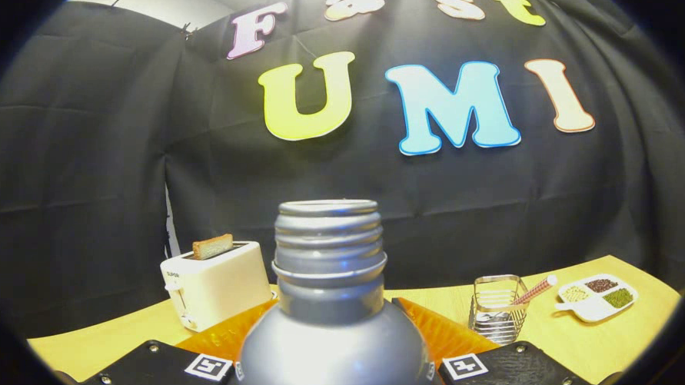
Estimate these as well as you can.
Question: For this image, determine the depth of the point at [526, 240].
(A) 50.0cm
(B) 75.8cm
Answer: A

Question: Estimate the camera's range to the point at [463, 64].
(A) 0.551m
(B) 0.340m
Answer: A

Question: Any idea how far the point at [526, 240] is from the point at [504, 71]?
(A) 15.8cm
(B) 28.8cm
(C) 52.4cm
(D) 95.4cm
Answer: C

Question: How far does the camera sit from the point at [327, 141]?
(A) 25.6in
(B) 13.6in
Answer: A

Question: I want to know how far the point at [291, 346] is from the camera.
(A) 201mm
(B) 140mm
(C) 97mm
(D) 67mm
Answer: D

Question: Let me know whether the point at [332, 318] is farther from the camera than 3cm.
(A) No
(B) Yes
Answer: B

